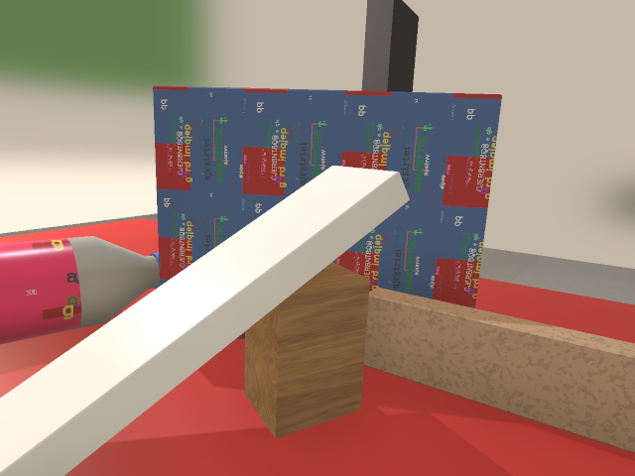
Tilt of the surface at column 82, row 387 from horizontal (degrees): 32
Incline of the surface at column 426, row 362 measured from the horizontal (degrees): 90
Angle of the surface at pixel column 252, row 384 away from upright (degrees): 0
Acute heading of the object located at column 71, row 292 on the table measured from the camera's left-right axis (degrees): 39
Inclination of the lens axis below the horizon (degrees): 12
